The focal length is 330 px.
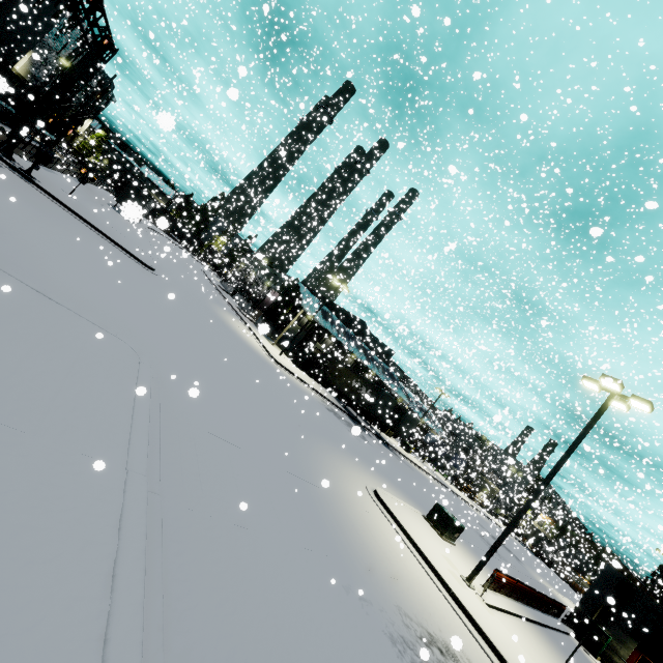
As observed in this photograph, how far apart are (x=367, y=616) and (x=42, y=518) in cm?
642

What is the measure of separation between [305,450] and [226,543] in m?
8.07

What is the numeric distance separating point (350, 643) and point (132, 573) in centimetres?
434

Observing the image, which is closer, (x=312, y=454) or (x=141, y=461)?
(x=141, y=461)

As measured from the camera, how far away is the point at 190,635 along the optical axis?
13.0ft

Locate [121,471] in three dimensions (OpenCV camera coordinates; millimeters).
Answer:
(-3147, 2106, 4973)

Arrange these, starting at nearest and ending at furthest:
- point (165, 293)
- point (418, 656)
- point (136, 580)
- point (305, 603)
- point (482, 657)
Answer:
point (136, 580) < point (305, 603) < point (418, 656) < point (482, 657) < point (165, 293)

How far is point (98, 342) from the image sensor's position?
7938 millimetres

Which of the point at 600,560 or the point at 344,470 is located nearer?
the point at 344,470

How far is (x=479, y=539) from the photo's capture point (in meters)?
28.2

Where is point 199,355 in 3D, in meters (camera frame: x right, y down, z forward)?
(-5.62, 1.04, 14.12)

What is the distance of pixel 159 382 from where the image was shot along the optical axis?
29.3 feet

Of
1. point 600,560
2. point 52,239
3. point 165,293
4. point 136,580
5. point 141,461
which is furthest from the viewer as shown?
point 600,560

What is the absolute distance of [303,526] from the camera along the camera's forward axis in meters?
8.14

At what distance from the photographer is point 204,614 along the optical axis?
4309mm

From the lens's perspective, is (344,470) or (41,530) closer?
(41,530)

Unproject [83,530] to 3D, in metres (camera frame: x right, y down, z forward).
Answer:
(-2.82, 2.27, 3.77)

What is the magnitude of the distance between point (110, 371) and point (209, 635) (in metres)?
5.36

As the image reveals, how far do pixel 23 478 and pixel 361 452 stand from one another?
67.6ft

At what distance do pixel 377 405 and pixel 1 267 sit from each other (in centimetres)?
2985

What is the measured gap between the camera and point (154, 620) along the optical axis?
374cm

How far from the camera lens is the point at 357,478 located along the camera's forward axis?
1605 cm

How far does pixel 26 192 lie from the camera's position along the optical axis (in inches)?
647
